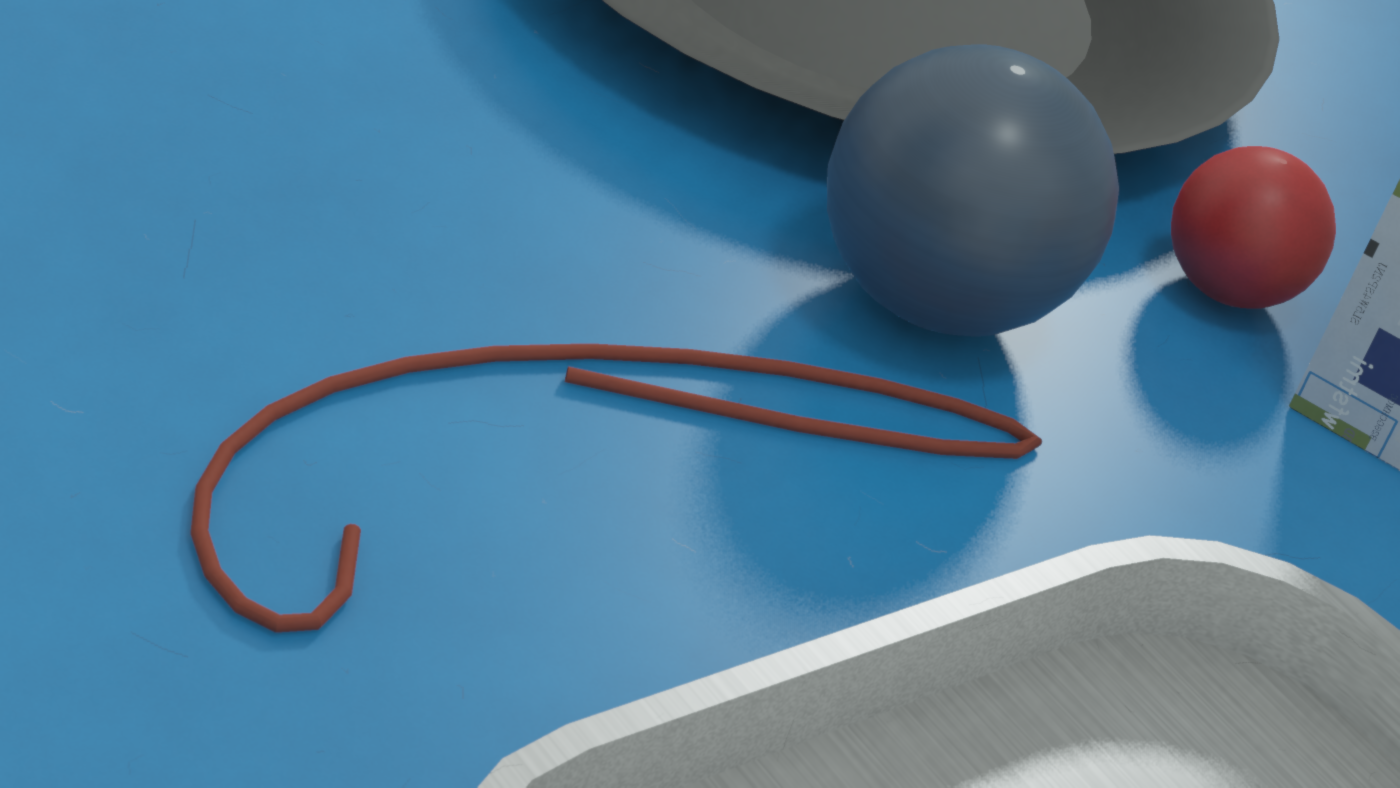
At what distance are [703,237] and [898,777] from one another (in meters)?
0.175

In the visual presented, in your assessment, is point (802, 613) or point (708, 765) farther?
point (802, 613)

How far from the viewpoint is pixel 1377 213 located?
0.779 meters

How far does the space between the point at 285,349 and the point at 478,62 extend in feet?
0.436

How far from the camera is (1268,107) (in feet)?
2.654

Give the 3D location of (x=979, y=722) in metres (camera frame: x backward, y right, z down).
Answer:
(-0.577, 0.055, 0.065)

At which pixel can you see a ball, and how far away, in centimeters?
(1253, 227), 69.8 centimeters

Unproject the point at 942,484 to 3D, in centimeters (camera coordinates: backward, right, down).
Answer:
(-63.9, 5.3, 2.0)

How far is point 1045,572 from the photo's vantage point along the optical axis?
0.584 metres

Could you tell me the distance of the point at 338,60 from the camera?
27.86 inches

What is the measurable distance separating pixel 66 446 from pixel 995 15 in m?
0.326

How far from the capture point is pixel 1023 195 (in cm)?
63.9

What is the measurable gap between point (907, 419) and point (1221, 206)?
10.5cm

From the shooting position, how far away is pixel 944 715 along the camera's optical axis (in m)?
0.576

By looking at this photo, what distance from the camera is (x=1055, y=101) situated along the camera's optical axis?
2.128ft

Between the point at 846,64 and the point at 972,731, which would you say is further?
the point at 846,64

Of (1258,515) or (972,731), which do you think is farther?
(1258,515)

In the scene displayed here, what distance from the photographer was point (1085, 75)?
0.786 m
